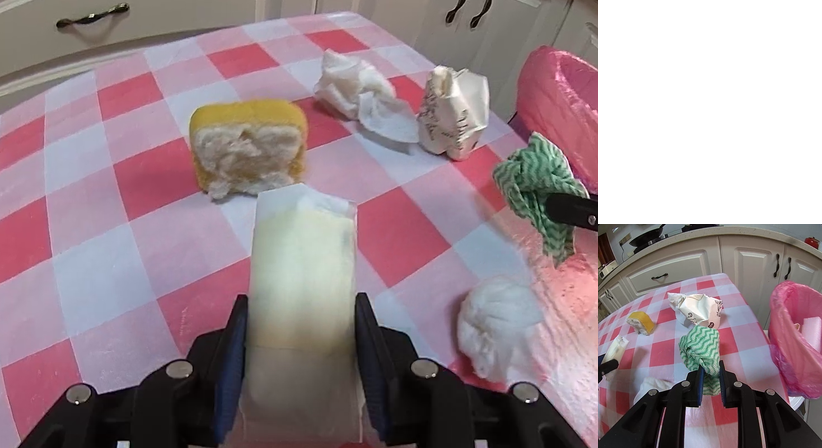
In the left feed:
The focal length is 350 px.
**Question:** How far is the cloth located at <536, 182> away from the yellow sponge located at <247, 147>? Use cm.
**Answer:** About 17.1 cm

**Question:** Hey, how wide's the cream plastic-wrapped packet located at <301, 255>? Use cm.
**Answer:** About 3.4 cm

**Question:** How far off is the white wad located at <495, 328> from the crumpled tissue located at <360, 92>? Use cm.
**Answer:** About 18.6 cm

